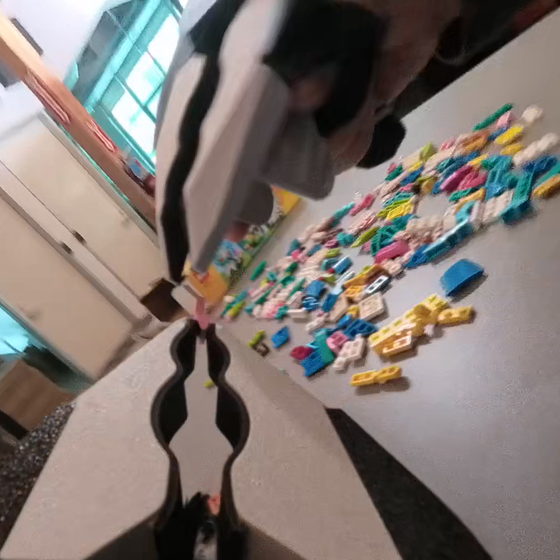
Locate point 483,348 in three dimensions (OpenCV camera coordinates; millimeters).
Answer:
(99, 38, 232)

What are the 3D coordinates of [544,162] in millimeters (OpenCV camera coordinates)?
(165, -68, 337)

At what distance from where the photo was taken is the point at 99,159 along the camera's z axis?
3.680 meters

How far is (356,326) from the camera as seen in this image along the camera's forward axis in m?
0.313

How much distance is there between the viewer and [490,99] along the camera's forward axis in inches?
20.53

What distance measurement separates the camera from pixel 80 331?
13.624 feet

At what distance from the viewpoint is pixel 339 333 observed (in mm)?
321

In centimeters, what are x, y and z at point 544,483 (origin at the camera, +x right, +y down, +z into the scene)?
(9.2, 7.4, 15.9)

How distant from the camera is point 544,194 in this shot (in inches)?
12.18

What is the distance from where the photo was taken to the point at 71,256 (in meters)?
4.385

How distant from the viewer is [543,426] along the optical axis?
17.8 centimetres

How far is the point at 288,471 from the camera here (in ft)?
0.247
